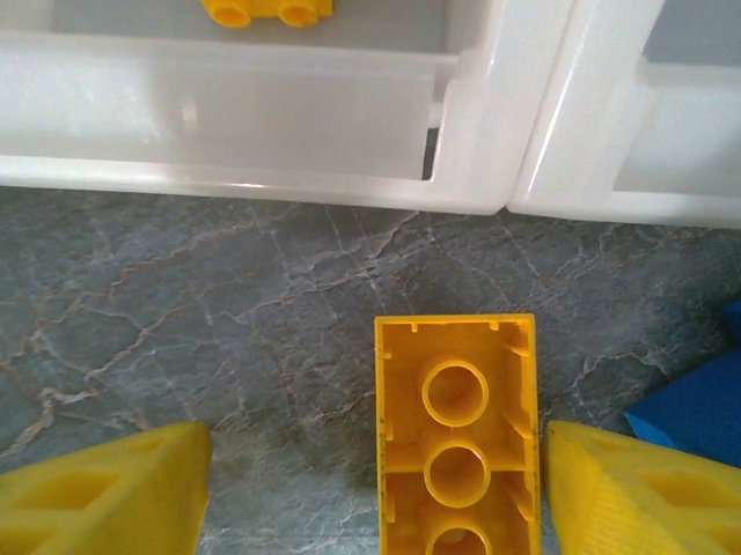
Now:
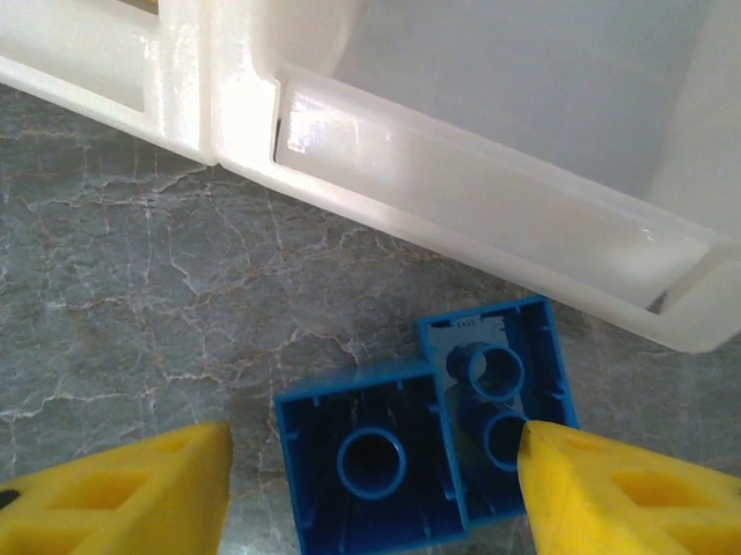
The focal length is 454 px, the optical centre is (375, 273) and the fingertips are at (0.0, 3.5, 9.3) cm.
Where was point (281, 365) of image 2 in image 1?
[583, 401]
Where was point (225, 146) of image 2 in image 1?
[530, 188]
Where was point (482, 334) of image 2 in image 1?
out of view
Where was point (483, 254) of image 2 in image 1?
out of view
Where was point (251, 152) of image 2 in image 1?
[582, 187]
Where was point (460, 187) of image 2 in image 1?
out of view
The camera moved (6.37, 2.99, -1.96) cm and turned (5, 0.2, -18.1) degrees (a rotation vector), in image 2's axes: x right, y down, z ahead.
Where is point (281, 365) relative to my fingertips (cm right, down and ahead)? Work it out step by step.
Match in image 1: (583, 401)
Lens distortion: small
Without the rotation = (583, 401) rotated by (-5, -0.2, 18.1) degrees = (530, 505)
Shift in x = 530 - 281 = 249 px
Pixels from centre = 530 - 375 = 155 px
Depth = (focal length * move right - pixels from centre * move ahead) / shift = (454 * 6.37 - 155 * (-1.96)) / 249 = (2891.98 - (-303.8)) / 249 = 3195.78 / 249 = 12.8 cm
Right of the camera = (x - centre x) * depth / focal length = (281 - 375) * 12.8 / 454 = -2.7 cm
Down from the camera = (y - centre y) * depth / focal length = (365 - 273) * 12.8 / 454 = 2.6 cm
Offset = (right, down, depth) - fingertips = (-2.7, 2.6, 12.8) - (0.0, 3.5, 9.3) = (-2.7, -0.9, 3.5) cm
Between the fingers? no
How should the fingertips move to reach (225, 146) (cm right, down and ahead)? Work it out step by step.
Match in image 1: (530, 188)
Lens distortion: small
Without the rotation = (530, 188) rotated by (-5, -0.2, 18.1) degrees = (539, 279)
Shift in x = 539 - 225 = 314 px
Pixels from centre = 539 - 375 = 164 px
Depth = (focal length * move right - pixels from centre * move ahead) / shift = (454 * 6.37 - 164 * (-1.96)) / 314 = (2891.98 - (-321.44)) / 314 = 3213.42 / 314 = 10.2 cm
Right of the camera = (x - centre x) * depth / focal length = (225 - 375) * 10.2 / 454 = -3.4 cm
Down from the camera = (y - centre y) * depth / focal length = (146 - 273) * 10.2 / 454 = -2.9 cm
Offset = (right, down, depth) - fingertips = (-3.4, -2.9, 10.2) - (0.0, 3.5, 9.3) = (-3.4, -6.4, 0.9) cm
Between the fingers? no
